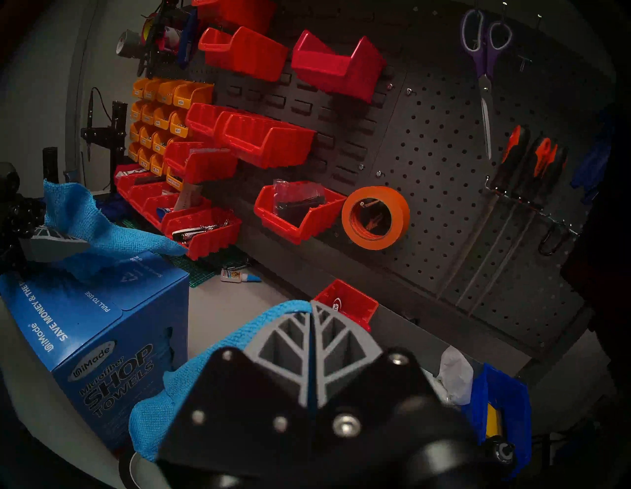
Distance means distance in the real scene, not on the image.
> Distance from the point at (228,310) to the point at (117,381)? Round it. Say it as you would aloud.
Thirteen inches.
> Judging from the image, how far is the point at (419,351) from the point at (333,237)? Round it. Say it as you would aloud.
Twelve inches.
> Report the point-to-point distance between the point at (413,333) and the point at (406,211). Round it. Say it as you would aloud.
Ten inches.
> Identify whichever of the point at (220,277) and the point at (413,333) lies farther from the camera.
The point at (220,277).
> Give me the depth of the point at (419,351). Round it. Say it as you would aloud.
Eighteen inches.
> Could you figure out which of the point at (333,237) and the point at (117,381) is farther away?
The point at (333,237).
> Is the distance from the camera to the point at (228,310) smaller than the distance from the camera to the point at (406,211)?
No.
